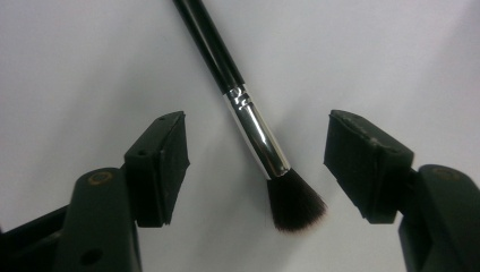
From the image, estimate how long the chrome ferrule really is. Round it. approximately 2 inches
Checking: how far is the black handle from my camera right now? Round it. approximately 4 inches
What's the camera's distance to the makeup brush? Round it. approximately 5 inches
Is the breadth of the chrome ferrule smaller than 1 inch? yep
